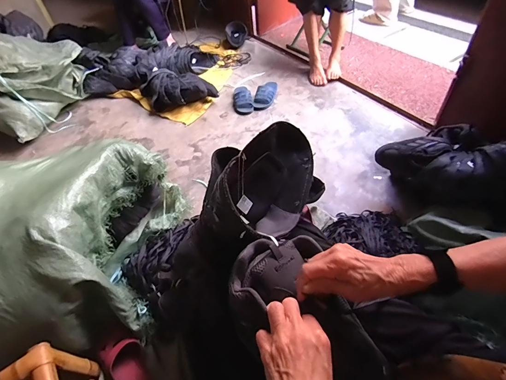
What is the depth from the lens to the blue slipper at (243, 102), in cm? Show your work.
Edge pixels: (243, 86), (243, 115)
Actual size across the view ~ 15.4 cm
Size in pixels = 115 - 86 = 29 px
Focal length ~ 300 px
Depth = focal length * actual size / size in pixels = 300 * 15.4 / 29 = 159.3 cm
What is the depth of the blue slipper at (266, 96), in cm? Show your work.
Edge pixels: (268, 81), (262, 110)
Actual size across the view ~ 15.2 cm
Size in pixels = sqrt((268 - 262)**2 + (110 - 81)**2) = 30 px
Depth = focal length * actual size / size in pixels = 300 * 15.2 / 30 = 152.0 cm
